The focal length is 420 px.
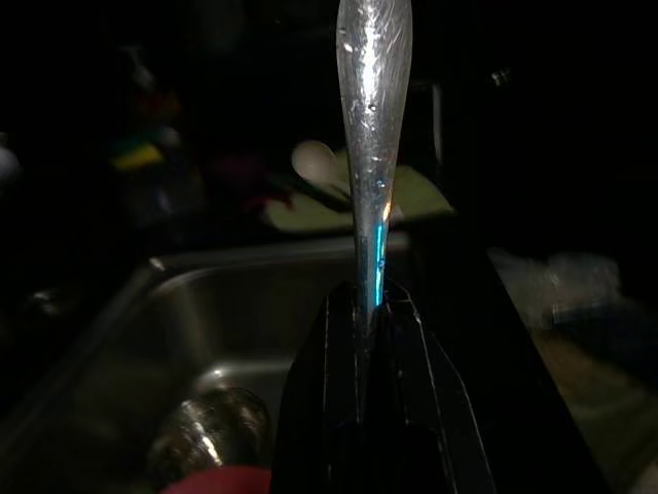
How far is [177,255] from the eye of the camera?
608mm

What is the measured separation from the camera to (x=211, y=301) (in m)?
0.591

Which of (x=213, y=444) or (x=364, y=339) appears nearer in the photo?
(x=364, y=339)

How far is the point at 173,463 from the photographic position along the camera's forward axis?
47.3cm

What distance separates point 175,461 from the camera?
1.560ft

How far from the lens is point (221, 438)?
1.665 ft

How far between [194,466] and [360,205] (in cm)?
49.3

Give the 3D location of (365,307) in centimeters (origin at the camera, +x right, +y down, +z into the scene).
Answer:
(0.8, 1.4, 9.0)

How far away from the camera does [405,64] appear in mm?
100

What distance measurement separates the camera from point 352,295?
94mm

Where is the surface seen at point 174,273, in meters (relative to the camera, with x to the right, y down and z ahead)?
(-0.215, 0.046, 0.592)

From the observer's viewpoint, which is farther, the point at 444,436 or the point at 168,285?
the point at 168,285

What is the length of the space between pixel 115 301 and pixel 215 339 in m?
0.146

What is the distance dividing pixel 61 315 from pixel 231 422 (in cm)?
23.5

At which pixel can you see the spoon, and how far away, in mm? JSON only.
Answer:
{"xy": [372, 103], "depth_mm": 98}

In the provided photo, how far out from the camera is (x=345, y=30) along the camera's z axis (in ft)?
0.321

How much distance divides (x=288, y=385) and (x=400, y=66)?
7.5 centimetres

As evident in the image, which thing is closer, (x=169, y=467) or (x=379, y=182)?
(x=379, y=182)
